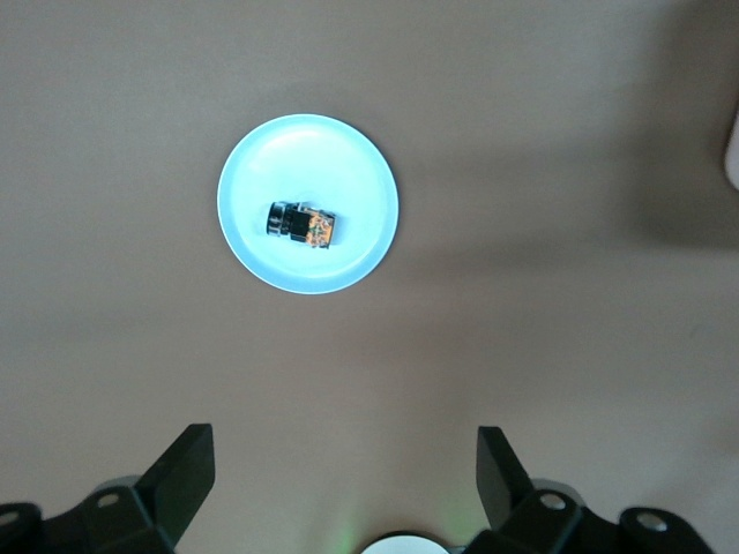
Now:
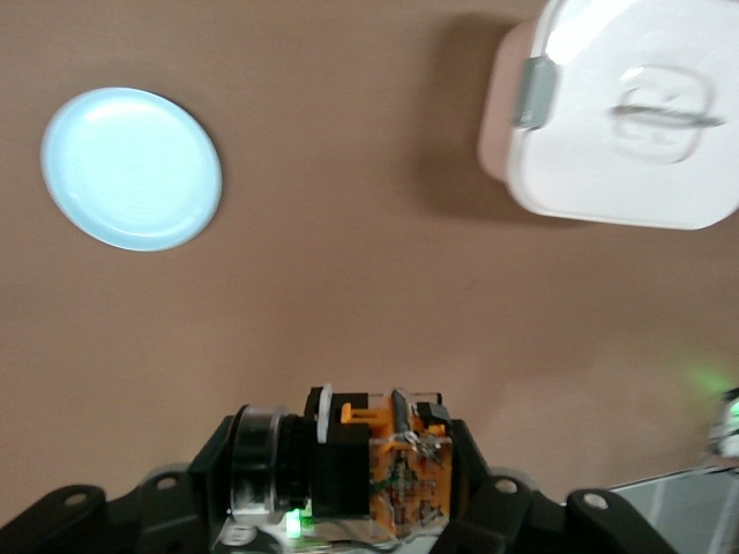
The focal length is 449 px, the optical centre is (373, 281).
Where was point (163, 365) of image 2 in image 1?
[322, 416]
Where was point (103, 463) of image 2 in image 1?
[256, 515]
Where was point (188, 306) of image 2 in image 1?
[353, 353]
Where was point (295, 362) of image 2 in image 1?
[467, 420]
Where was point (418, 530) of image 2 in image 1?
moved
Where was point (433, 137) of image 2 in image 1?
[660, 149]
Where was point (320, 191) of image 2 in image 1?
[511, 220]
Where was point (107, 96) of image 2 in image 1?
[283, 124]
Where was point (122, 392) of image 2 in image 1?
[279, 444]
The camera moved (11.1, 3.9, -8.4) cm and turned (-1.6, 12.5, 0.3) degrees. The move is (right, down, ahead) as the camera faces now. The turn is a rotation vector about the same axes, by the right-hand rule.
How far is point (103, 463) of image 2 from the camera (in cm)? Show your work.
In image 1: (256, 515)
Lens distortion: small
With the camera's turn undone = (256, 515) rotated by (1.6, -12.5, -0.3) degrees = (147, 519)
Shift in y = 519 - 463 = 56 px
Pixels from centre = 519 - 281 = 238 px
Depth = (focal length * move down - pixels from centre * move ahead) / shift = (449 * 3.9 - 238 * (-8.4)) / 56 = (1751.1 - (-1999.2)) / 56 = 3750.3 / 56 = 67.0 cm
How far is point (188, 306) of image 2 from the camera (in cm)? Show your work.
In image 1: (353, 353)
Lens distortion: small
With the camera's turn undone = (353, 353) rotated by (1.6, -12.5, -0.3) degrees = (253, 343)
Shift in x = 253 - 188 = 65 px
Pixels from centre = 253 - 373 = -120 px
Depth = (focal length * move right - pixels from centre * move ahead) / shift = (449 * 11.1 - (-120) * (-8.4)) / 65 = (4983.9 - 1008) / 65 = 3975.9 / 65 = 61.2 cm
